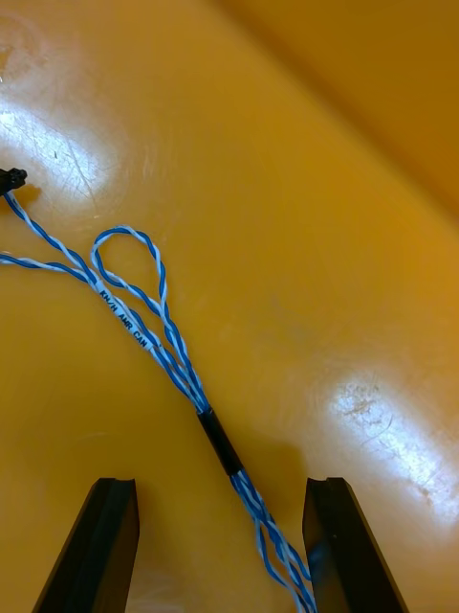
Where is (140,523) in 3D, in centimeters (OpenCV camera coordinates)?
(-2.3, 6.2, 10.6)

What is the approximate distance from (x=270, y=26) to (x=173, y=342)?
95 mm

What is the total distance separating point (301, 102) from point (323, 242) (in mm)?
43

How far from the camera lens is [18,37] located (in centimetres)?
10.6

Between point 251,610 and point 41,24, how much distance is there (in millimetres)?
180

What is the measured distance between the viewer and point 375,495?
0.11 metres

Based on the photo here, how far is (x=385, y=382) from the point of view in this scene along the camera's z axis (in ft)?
0.38

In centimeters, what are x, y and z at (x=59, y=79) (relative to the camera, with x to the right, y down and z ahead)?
(-4.6, -6.5, 10.7)

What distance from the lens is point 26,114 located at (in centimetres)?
10.6

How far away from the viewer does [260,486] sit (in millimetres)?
110

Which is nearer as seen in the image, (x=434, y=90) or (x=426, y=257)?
(x=434, y=90)

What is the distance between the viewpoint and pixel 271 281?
0.370 feet

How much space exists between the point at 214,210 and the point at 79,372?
0.198 feet

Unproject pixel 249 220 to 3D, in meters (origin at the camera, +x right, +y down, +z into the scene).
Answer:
(0.008, -0.025, 0.112)

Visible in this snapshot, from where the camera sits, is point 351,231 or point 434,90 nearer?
point 434,90

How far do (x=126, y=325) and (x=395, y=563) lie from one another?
107 mm

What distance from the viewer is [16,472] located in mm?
103

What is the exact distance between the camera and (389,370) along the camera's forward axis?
11.5cm

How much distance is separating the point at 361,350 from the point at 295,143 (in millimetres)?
66

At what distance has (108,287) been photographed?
0.351 ft
